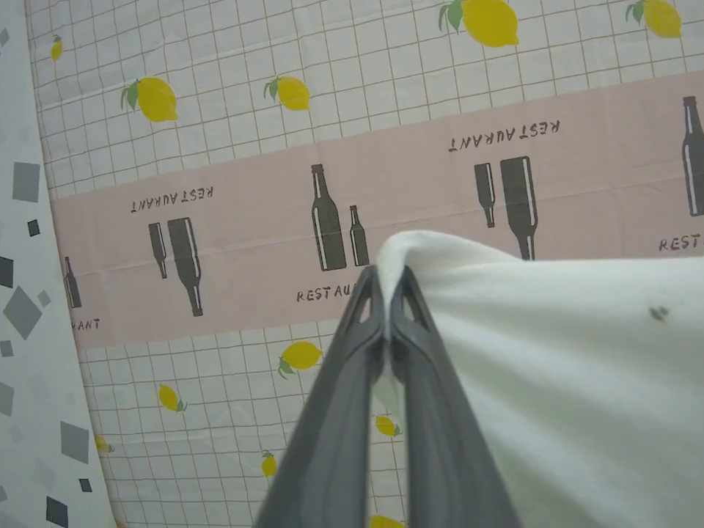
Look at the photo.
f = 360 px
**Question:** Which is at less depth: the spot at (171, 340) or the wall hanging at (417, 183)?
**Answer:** the wall hanging at (417, 183)

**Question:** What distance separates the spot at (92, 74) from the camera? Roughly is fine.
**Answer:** around 68 cm

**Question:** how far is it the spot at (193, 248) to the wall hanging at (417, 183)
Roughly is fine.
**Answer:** around 42 cm

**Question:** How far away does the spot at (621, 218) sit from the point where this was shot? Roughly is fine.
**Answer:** around 53 cm

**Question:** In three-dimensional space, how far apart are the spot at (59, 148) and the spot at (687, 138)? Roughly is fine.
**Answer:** around 112 cm

